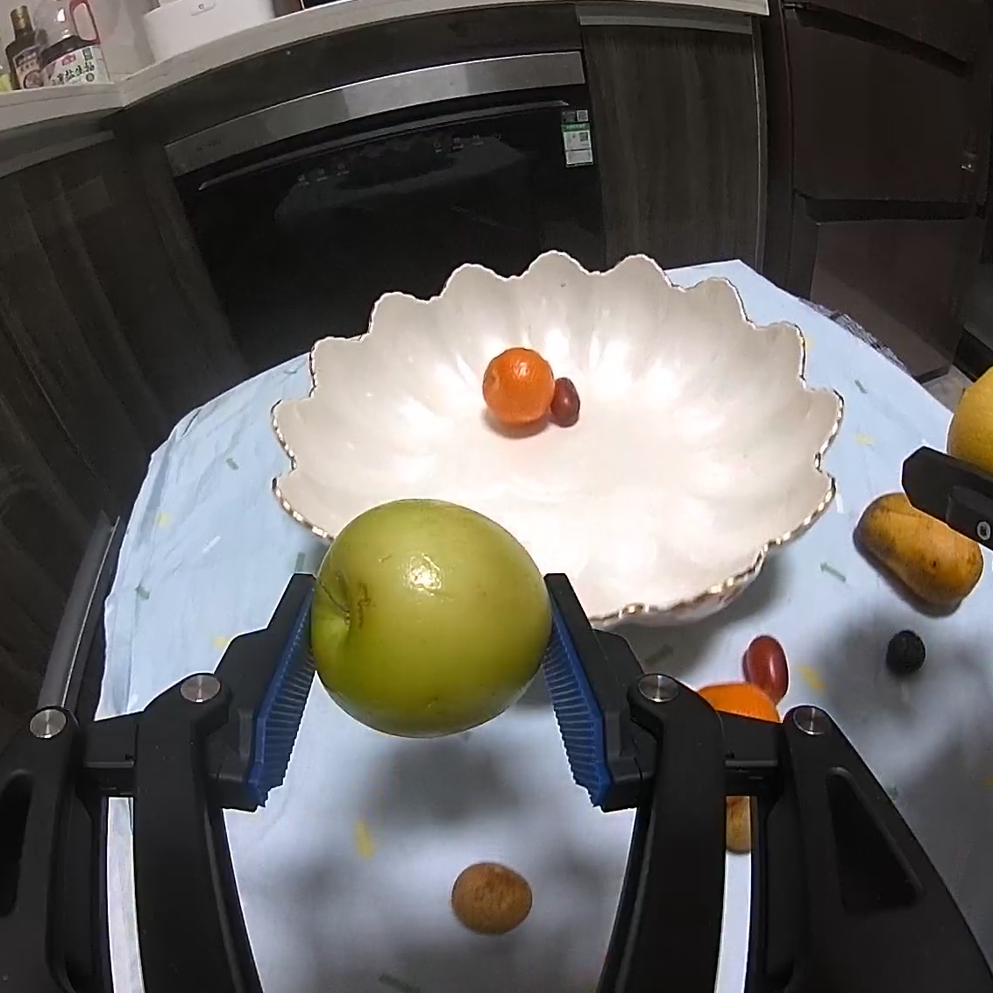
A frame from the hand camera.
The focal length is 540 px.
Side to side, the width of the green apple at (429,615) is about 4.5 cm.
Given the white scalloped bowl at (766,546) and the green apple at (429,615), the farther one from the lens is the white scalloped bowl.
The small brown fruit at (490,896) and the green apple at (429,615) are 12.1 cm apart.
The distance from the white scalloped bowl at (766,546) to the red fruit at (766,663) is 5.2 cm.
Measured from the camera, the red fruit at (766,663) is 17.2 cm away.
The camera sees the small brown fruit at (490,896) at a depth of 12.5 cm.
